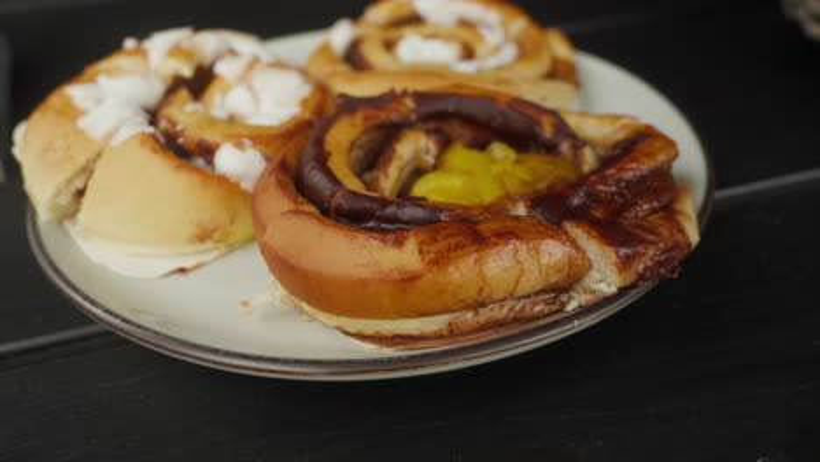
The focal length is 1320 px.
depth offset the bun with white icing at column 167, row 144 relative to the pastry crust at column 472, row 242 = 0.093m
the yellow custard filling distance to camera = 0.473m
the surface at column 533, row 261 observed depth = 0.425m
